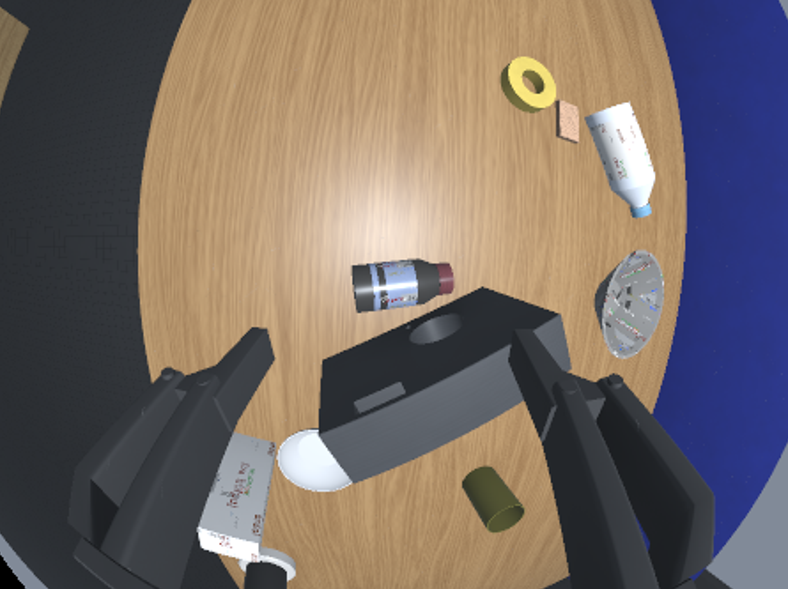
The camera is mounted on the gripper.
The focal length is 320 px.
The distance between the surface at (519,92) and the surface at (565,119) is 0.076 m.
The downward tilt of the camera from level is 75°.
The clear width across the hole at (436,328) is 0.051 m.
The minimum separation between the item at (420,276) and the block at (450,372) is 0.016 m.
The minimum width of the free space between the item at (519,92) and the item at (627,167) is 0.050 m.
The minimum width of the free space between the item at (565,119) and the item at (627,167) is 0.008 m.
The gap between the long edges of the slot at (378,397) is 0.017 m.
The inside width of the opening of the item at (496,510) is 0.050 m.
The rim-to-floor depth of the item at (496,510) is 0.075 m.
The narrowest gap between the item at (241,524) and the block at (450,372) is 0.098 m.
